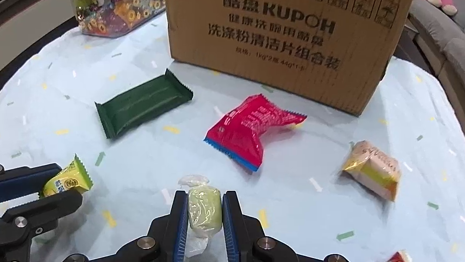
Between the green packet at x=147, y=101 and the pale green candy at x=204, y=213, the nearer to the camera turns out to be the pale green candy.
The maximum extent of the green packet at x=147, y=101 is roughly 0.088 metres.
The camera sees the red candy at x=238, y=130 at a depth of 0.181 metres.
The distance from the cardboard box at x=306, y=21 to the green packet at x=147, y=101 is 0.163 metres.
